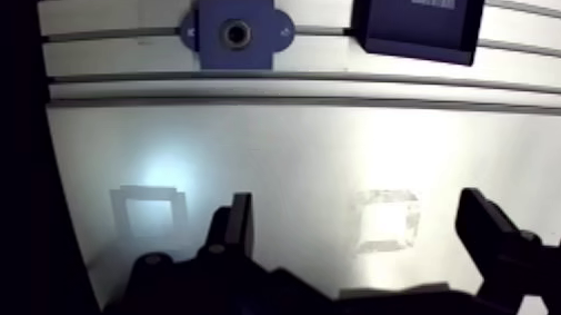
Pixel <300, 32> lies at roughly 44.1 centimeters from the camera.
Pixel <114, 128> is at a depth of 46.2 centimeters.
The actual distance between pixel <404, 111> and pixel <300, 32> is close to 14.6 centimeters.
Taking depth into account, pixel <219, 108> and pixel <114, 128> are 12.5 centimeters apart.
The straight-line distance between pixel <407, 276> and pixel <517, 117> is 27.1 centimeters.
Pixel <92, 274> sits 56.3 centimeters from the camera.
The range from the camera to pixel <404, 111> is 46.5 centimeters.
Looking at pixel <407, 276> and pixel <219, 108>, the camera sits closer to pixel <219, 108>.
